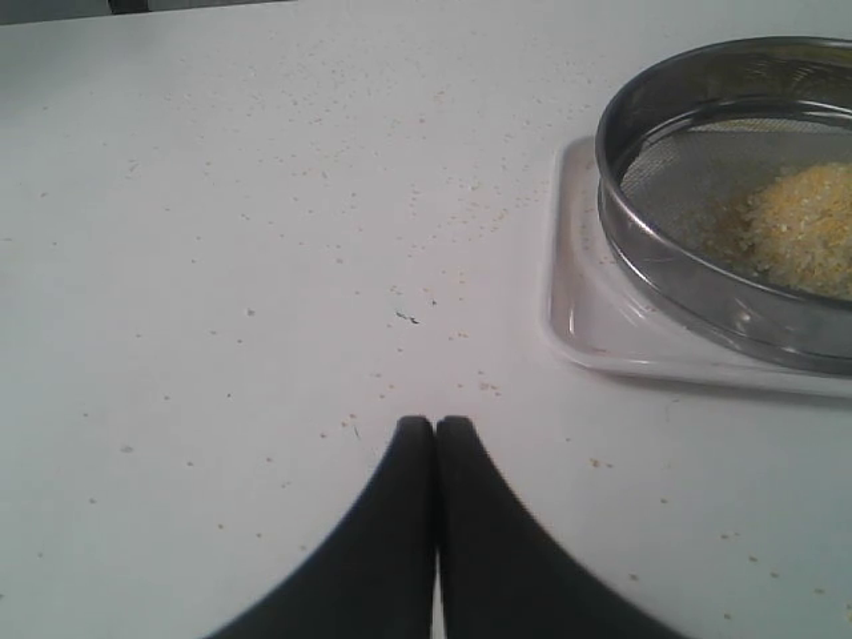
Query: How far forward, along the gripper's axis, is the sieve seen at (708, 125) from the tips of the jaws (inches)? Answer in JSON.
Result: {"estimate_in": 12}
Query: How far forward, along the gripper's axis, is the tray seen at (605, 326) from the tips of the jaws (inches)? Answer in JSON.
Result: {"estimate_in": 7}
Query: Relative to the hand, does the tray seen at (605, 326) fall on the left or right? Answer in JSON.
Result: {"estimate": "right"}
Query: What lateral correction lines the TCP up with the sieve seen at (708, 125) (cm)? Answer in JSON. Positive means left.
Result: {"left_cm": -17}
